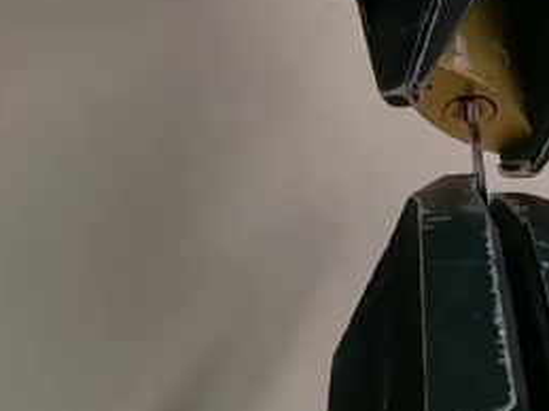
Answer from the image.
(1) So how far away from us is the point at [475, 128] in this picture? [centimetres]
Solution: Maybe 11.4 centimetres.
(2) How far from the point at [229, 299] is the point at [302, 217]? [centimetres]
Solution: Best guess: 3.3 centimetres.
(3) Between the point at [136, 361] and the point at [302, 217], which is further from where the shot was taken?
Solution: The point at [302, 217] is further.
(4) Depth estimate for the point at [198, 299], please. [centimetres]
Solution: Roughly 15.2 centimetres.
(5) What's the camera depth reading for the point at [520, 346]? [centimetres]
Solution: Roughly 6.6 centimetres from the viewpoint.
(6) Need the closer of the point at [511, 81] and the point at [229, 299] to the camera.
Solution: The point at [511, 81] sits closer.
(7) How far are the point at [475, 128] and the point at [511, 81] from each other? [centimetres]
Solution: The distance is about 1.1 centimetres.
